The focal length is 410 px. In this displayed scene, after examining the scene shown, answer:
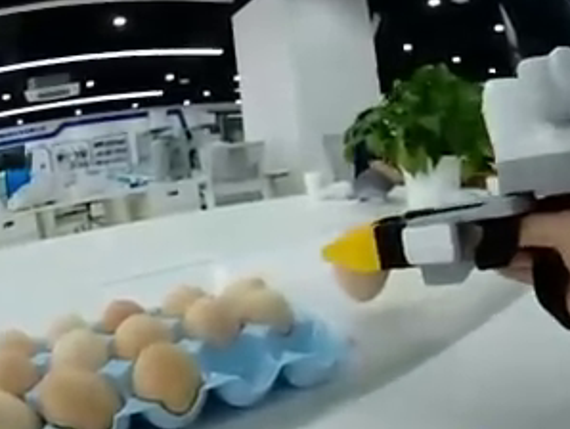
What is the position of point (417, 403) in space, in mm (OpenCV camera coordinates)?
(87, 116, 228)

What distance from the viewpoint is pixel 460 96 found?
857 mm

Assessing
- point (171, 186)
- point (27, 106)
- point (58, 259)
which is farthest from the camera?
point (27, 106)

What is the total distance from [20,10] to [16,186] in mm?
1859

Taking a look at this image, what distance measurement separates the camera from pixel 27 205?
8.443 ft

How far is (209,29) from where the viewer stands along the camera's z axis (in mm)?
5079

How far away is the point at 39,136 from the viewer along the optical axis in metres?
5.107

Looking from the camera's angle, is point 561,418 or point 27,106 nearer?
point 561,418

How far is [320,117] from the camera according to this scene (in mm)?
3761

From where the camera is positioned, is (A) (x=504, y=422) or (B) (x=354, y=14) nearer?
(A) (x=504, y=422)

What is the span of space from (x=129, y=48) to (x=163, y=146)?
2456mm

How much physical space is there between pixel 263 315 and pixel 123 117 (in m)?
6.051

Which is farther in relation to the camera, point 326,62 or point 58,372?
point 326,62

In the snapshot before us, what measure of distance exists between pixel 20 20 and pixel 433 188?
15.213ft

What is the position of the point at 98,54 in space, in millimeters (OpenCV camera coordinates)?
(-2489, -2289, 4896)

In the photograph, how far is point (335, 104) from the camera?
151.62 inches

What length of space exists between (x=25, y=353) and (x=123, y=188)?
3100 millimetres

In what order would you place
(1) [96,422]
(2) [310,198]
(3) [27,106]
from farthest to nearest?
(3) [27,106], (2) [310,198], (1) [96,422]

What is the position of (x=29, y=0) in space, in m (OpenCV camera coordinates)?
(-2.427, -2.239, 3.053)

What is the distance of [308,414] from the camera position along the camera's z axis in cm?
22.7

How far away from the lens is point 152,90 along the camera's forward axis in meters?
5.697

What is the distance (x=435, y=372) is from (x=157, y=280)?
399 millimetres

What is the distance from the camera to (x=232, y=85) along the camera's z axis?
6.128m
